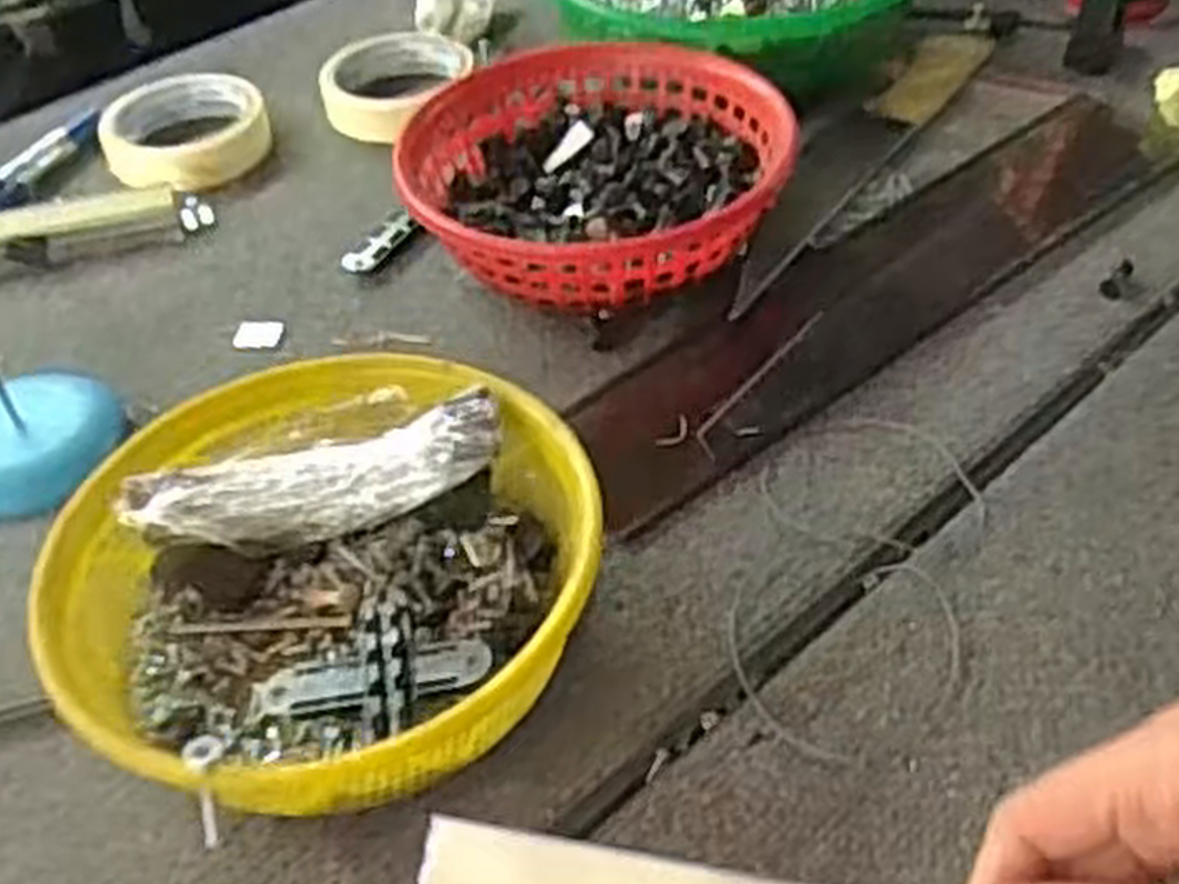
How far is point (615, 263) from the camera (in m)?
0.63
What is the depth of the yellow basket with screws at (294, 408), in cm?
47.8
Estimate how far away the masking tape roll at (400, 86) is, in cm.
79.2
